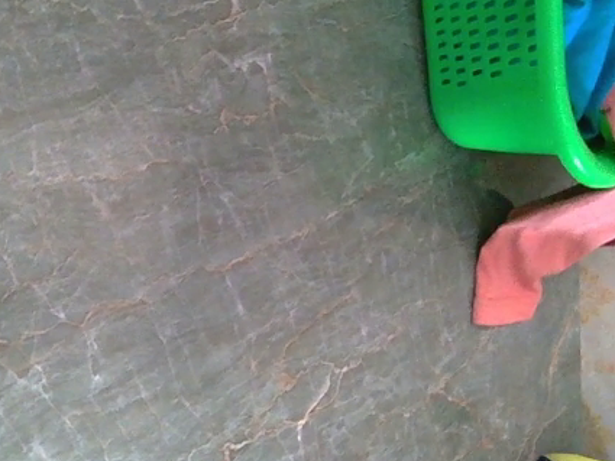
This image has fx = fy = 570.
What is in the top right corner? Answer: It is a green plastic basket with cloth inside.
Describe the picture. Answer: A grey, marble-patterned surface fills most of the view, with a green plastic basket holding blue fabric at the top right, a salmon-pink cloth below it, and a bit of something yellow at the bottom right edge.
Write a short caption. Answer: A green basket and a salmon-pink cloth on a veined grey surface.
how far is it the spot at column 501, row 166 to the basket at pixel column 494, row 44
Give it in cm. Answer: 13.3
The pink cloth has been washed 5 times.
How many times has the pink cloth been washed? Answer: The pink cloth has been washed 5 times.
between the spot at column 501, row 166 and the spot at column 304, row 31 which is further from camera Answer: spot at column 501, row 166
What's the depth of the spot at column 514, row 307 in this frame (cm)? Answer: 44.1
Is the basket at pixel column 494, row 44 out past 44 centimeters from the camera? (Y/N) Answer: N
